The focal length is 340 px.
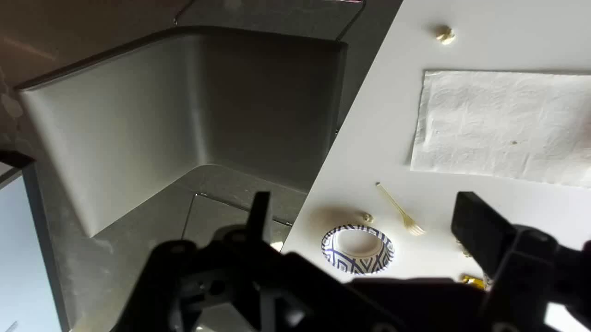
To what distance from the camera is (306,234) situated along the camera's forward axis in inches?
29.64

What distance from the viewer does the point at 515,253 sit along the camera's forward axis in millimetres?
98

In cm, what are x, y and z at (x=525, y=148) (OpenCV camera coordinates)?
(35.5, -2.9, 52.9)

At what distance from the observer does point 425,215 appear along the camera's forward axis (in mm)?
646

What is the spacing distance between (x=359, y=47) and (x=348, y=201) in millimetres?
793

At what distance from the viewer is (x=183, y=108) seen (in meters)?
0.91

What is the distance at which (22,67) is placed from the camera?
176.7 centimetres

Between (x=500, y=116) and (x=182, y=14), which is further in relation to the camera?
(x=182, y=14)

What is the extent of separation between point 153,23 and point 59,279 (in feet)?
7.53

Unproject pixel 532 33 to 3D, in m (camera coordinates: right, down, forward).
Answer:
(0.306, -0.174, 0.443)

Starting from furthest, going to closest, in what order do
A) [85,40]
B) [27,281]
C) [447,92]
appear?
1. [27,281]
2. [85,40]
3. [447,92]

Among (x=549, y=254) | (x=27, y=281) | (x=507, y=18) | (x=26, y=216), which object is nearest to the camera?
(x=549, y=254)

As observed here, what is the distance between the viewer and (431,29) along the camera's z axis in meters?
0.47

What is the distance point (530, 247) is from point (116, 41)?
1816mm

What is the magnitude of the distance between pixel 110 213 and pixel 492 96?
2.577 ft

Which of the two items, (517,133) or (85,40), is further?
(85,40)

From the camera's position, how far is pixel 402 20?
18.47 inches

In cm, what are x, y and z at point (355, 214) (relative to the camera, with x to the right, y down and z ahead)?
(11.6, 9.6, 68.7)

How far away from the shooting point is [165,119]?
852mm

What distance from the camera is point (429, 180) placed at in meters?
0.60

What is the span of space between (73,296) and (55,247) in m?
0.63

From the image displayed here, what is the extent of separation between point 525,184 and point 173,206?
69.08 inches
